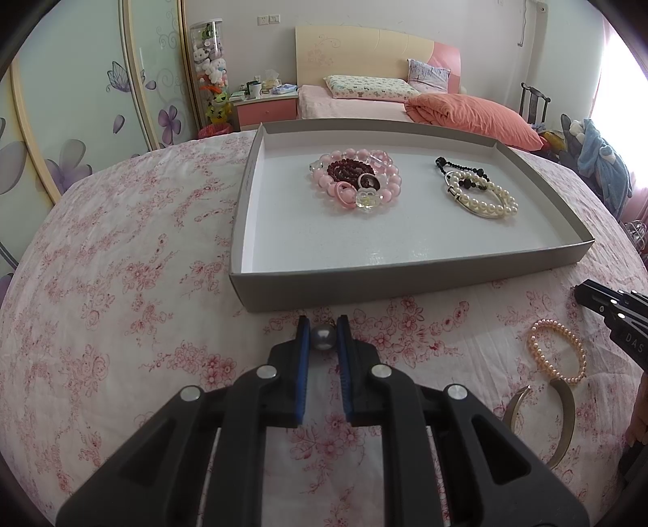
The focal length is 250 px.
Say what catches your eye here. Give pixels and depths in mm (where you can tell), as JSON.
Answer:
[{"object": "peach pearl bracelet", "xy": [557, 350]}, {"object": "white pearl bracelet", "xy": [481, 199]}, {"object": "black bead string", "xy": [457, 168]}, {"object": "open metal cuff bangle", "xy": [543, 422]}, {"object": "round grey bead", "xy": [322, 336], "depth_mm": 118}, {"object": "bed", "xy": [364, 105], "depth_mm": 1301}]

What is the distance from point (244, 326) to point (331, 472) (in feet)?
0.292

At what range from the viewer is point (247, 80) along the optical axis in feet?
5.091

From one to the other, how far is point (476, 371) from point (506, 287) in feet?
0.236

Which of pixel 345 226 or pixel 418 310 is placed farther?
pixel 345 226

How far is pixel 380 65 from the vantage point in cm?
152.7

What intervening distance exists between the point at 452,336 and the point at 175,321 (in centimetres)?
16.3

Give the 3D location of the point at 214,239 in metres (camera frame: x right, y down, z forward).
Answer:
(-0.080, -0.018, 0.171)

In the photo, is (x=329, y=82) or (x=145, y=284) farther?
(x=329, y=82)

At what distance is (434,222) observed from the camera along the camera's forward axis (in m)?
0.184

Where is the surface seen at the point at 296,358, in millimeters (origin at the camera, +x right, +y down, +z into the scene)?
(-10, 35, 88)

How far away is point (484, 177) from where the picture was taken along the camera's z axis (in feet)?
0.758

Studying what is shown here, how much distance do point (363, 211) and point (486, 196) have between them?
146 mm

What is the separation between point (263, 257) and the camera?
158 millimetres

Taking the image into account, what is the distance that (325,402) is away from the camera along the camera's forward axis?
0.344 ft

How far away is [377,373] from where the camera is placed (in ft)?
0.249

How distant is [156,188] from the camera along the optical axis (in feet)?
0.731

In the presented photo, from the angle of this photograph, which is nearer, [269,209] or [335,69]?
[269,209]
